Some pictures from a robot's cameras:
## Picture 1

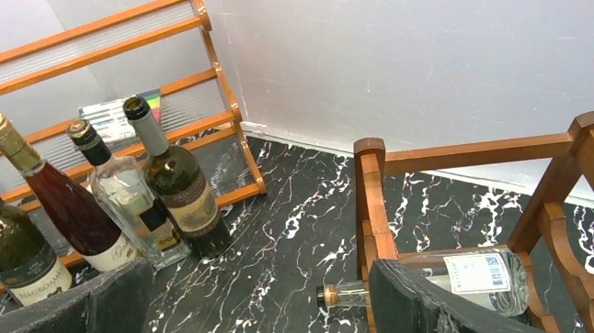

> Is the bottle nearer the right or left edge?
left
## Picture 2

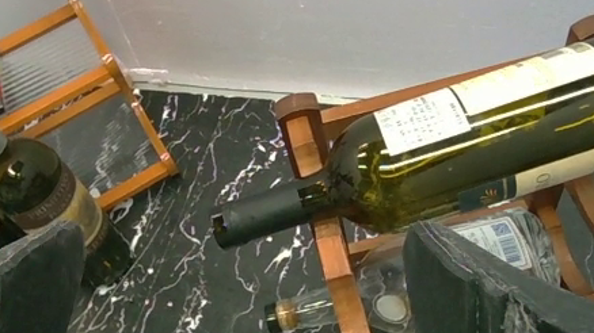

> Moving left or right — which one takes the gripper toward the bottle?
right
